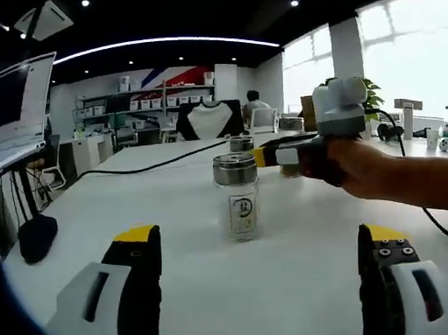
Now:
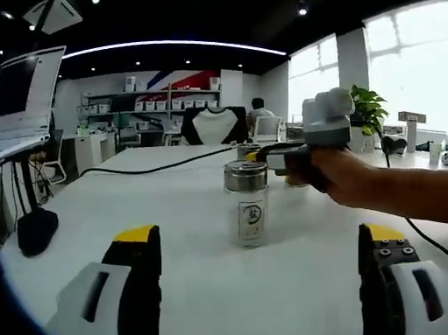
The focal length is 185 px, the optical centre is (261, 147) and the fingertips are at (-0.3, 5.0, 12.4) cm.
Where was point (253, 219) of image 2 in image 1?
[244, 212]
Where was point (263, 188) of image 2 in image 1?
[253, 180]
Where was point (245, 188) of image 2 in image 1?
[235, 181]
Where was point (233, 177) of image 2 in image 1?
[222, 171]
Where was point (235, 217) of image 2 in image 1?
[226, 211]
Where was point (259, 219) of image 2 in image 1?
[250, 212]
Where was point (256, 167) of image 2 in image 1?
[244, 159]
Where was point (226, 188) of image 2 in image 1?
[216, 182]
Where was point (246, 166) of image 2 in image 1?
[235, 159]
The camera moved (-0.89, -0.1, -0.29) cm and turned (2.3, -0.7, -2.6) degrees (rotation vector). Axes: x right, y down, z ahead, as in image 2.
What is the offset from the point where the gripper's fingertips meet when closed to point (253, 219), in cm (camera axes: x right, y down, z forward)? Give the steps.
Same point in image 1: (244, 212)
Lens distortion: small
Without the rotation = (244, 212) rotated by (-2.3, 0.7, 2.6) degrees = (243, 220)
Shift in x = 243 − 253 = -10 px
Pixels from centre = 243 − 261 = -18 px
Depth = (focal length × move right − pixels from centre × move ahead) / shift = (185 × (-0.89) − (-18) × (-0.29)) / (-10) = (-164.65 − 5.22) / (-10) = -169.87 / (-10) = 17.0 cm
Right of the camera ≈ -0.7 cm
Down from the camera ≈ 7.0 cm
From the fingertips = (right, down, depth) − fingertips = (-0.7, 7.0, 17.0) − (-0.3, 5.0, 12.4) = (-0.4, 2.0, 4.6) cm
Between the fingers? no
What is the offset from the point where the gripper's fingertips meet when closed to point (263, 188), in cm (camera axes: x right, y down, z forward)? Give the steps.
Same point in image 1: (253, 180)
Lens distortion: small
Without the rotation = (253, 180) rotated by (-2.3, 0.7, 2.6) degrees = (254, 187)
Shift in x = 254 − 263 = -9 px, too small to triangulate
Depth by eye ≈ 18.0 cm
Right of the camera = (x − centre x) × depth / focal length = (263 − 261) × 18.0 / 185 = 0.2 cm
Down from the camera = (y − centre y) × depth / focal length = (188 − 147) × 18.0 / 185 = 4.0 cm
From the fingertips = (right, down, depth) − fingertips = (0.2, 4.0, 18.0) − (-0.3, 5.0, 12.4) = (0.5, -1.0, 5.6) cm
Between the fingers? no
